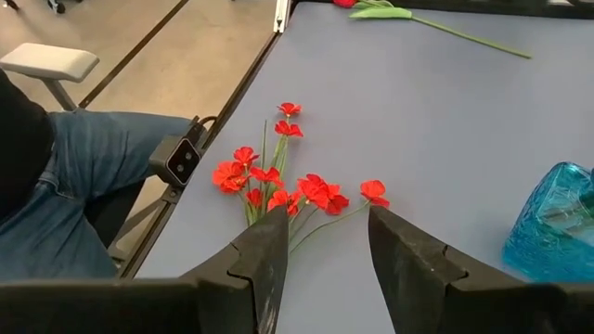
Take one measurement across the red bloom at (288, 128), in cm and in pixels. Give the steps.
Physical span: about 3.3 cm
Endpoints: (275, 125), (301, 131)
Span in the image = sqrt((301 - 275)^2 + (131 - 125)^2) = 27 px
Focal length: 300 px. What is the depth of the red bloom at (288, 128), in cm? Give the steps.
Depth = focal length * physical span / span in the image = 300 * 3.3 / 27 = 36.7 cm
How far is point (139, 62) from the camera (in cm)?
200.1
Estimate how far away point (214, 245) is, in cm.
30.9
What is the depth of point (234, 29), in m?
2.090
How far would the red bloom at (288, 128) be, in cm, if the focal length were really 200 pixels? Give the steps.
Depth = focal length * physical span / span in the image = 200 * 3.3 / 27 = 24.4 cm
